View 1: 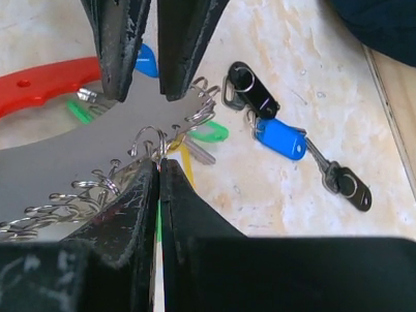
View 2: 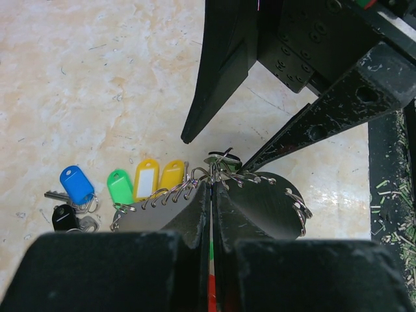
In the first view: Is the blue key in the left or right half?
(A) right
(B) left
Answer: A
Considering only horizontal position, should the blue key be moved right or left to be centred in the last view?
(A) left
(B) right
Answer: B
